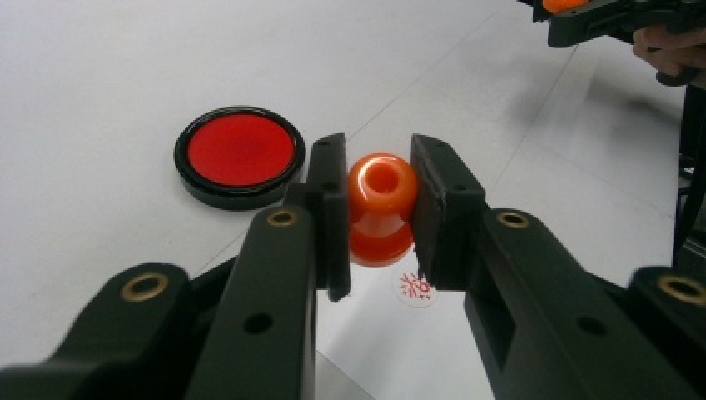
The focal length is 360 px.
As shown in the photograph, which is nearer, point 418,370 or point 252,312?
point 252,312

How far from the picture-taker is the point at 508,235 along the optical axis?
0.07 meters

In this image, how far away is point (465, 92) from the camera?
11.34 inches

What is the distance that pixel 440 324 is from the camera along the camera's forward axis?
16.7 cm

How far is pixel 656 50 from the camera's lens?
259 millimetres

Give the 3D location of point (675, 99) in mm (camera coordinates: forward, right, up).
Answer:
(340, 305, 96)

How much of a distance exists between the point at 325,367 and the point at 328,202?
3.85 inches

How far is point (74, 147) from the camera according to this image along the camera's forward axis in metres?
0.19

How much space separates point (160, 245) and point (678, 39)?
330 mm

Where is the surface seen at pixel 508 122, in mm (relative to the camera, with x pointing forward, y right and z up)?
(273, 118, 59)

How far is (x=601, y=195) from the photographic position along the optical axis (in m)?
0.24

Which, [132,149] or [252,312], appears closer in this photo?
[252,312]

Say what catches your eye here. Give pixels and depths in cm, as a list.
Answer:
- orange stamp (380,209): 9.7 cm

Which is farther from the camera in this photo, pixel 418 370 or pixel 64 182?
pixel 64 182

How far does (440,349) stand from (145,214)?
15.3cm

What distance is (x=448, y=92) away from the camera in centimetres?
28.4

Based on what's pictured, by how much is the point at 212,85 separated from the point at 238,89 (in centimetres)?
1.8

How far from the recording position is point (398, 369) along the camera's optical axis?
15.1 cm
